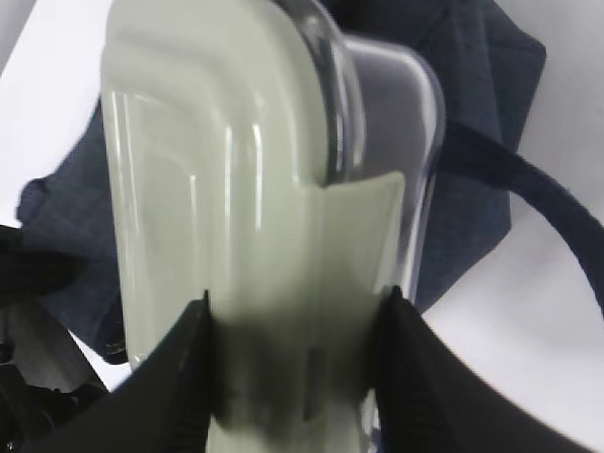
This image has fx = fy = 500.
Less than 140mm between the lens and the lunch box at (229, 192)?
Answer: yes
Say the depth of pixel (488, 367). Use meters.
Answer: 0.290m
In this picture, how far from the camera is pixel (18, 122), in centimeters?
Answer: 58.7cm
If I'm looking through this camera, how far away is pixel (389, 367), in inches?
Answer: 3.9in
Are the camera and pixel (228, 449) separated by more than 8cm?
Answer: yes
